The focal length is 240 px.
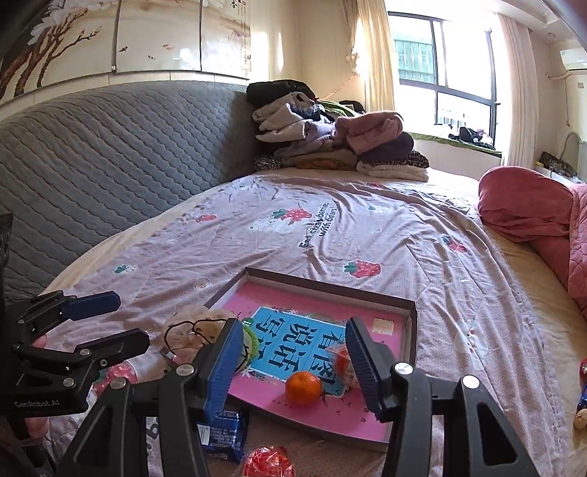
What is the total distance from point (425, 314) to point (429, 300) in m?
0.042

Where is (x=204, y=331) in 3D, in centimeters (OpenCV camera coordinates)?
(-11.0, 11.2, 26.3)

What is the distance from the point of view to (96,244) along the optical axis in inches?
23.52

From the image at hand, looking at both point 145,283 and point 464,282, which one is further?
point 145,283

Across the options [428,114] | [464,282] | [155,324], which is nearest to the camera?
[155,324]

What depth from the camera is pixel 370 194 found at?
80.8 centimetres

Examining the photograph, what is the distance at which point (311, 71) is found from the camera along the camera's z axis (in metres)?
2.317

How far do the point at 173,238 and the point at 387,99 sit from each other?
2454 millimetres

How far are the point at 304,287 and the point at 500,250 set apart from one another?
54.1 cm

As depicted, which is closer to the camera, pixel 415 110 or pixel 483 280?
pixel 483 280

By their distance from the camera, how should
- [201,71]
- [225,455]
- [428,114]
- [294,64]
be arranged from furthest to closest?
[428,114]
[294,64]
[201,71]
[225,455]

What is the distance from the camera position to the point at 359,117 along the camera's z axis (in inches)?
43.88

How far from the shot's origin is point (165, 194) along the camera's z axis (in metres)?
0.872

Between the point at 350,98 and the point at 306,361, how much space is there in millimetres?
2754

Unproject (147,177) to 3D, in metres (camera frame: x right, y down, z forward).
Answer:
(-0.564, -0.249, 0.786)

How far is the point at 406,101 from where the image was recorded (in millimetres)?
2637

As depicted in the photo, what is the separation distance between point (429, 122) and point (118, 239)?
11.446 feet

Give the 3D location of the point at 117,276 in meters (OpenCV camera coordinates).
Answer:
(-0.408, 0.077, 0.441)

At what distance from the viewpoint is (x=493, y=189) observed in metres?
0.592

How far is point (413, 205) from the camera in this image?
726mm

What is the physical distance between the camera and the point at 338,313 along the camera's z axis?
35.3 cm

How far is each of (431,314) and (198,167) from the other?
107.1cm

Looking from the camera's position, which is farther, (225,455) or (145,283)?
(145,283)
